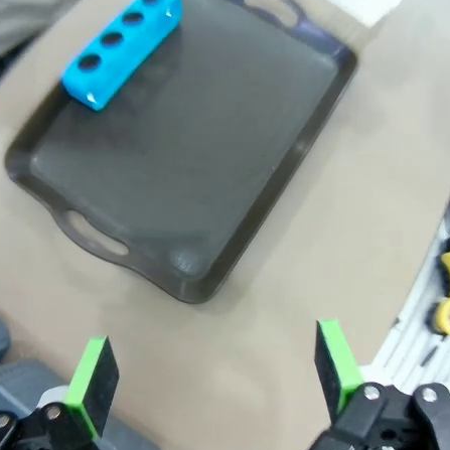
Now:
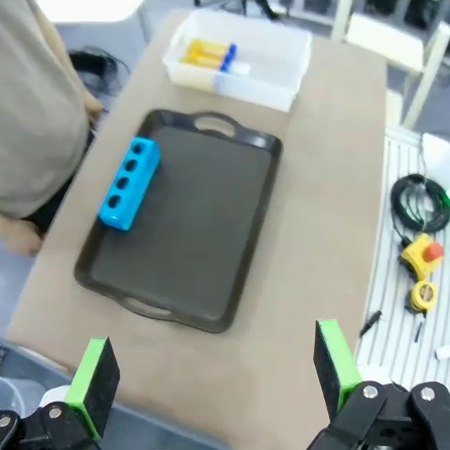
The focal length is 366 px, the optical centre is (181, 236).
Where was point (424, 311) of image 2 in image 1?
[444, 335]
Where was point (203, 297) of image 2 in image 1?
[184, 242]
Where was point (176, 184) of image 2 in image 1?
[191, 64]
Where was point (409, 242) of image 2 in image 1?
out of view
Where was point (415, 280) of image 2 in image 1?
[446, 293]
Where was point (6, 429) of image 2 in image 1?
on the gripper
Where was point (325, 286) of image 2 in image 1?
[358, 277]
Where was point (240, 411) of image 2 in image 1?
[190, 415]
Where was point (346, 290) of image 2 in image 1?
[382, 292]
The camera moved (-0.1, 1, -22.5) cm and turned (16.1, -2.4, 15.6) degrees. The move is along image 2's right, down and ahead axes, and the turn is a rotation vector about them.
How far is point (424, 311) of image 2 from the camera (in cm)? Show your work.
Match in image 1: (444, 335)
Lens distortion: too large to triangulate
Depth ≈ 65.5 cm
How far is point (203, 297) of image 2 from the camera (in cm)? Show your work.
Match in image 1: (184, 242)
Lens distortion: small
Corrected for the turn = (184, 242) rotated by (-16.1, 2.4, -15.6) degrees = (216, 344)
Parallax in y = 344 - 297 = 47 px
Pixels from centre = 344 - 236 = 108 px
Depth = (focal length × move down - pixels from centre × move ahead) / parallax = (366 × 1 - 108 × (-22.5)) / 47 = (366 - (-2430)) / 47 = 2796 / 47 = 59.5 cm
